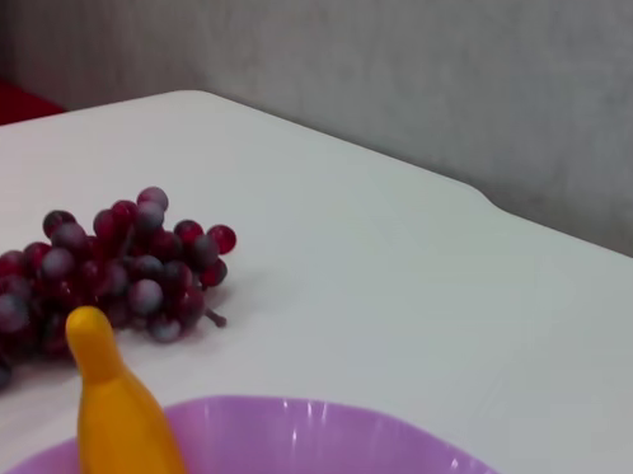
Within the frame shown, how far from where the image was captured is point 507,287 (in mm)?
501

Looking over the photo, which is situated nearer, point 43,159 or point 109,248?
point 109,248

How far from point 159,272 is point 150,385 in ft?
0.215

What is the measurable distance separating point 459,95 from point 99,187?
0.303 metres

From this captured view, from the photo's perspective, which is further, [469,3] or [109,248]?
[469,3]

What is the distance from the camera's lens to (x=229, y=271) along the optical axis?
1.669 ft

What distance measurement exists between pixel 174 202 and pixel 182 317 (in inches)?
7.59

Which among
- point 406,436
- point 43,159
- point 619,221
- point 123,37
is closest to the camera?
point 406,436

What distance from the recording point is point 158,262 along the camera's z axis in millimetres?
436

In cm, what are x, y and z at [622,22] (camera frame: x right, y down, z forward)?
(21.4, -15.1, 53.4)

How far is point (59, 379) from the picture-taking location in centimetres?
40.0

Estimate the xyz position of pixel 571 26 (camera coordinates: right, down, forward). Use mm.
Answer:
(185, -153, 553)

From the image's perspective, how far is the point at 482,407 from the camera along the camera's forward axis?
0.388 meters

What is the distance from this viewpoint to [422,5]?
2.087ft

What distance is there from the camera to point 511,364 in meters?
0.423

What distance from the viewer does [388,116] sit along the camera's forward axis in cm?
70.2

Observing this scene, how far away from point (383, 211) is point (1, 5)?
0.870 m

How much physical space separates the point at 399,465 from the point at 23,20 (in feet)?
3.478

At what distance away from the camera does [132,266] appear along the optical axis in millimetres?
431

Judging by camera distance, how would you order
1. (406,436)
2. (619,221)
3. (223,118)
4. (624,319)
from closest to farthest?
(406,436) → (624,319) → (619,221) → (223,118)

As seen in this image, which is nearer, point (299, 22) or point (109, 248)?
point (109, 248)

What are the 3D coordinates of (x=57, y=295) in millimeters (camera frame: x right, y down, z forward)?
(-131, 30, 402)

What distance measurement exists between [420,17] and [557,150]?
0.531ft
